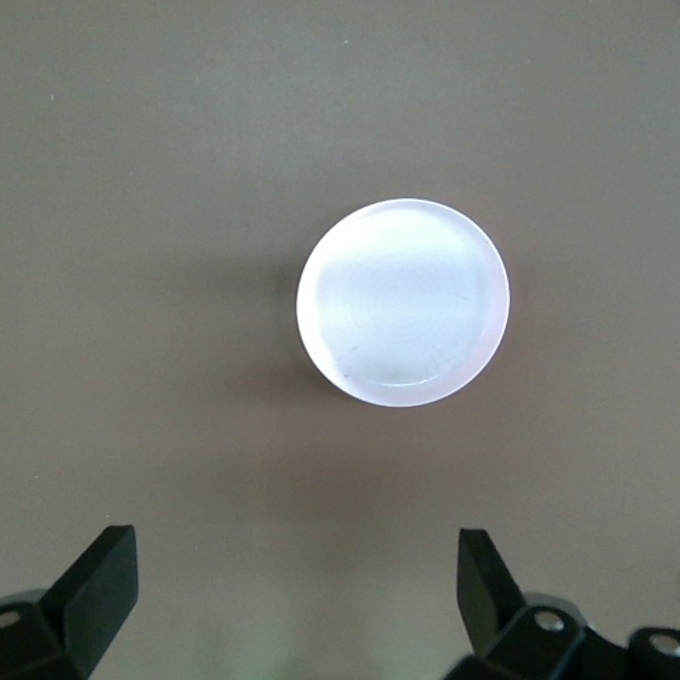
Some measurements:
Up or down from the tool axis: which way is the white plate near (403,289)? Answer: Up.
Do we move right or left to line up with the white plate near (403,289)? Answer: Right.
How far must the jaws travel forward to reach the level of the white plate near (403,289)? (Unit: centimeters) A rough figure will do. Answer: 33 centimeters.
